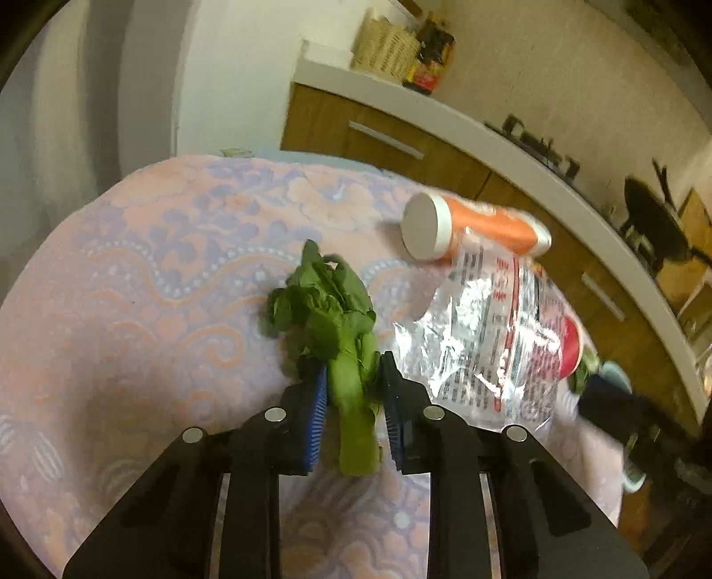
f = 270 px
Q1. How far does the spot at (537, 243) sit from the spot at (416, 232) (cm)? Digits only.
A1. 11.1

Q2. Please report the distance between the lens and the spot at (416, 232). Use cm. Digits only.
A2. 20.7

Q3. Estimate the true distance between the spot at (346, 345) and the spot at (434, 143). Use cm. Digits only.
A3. 39.0

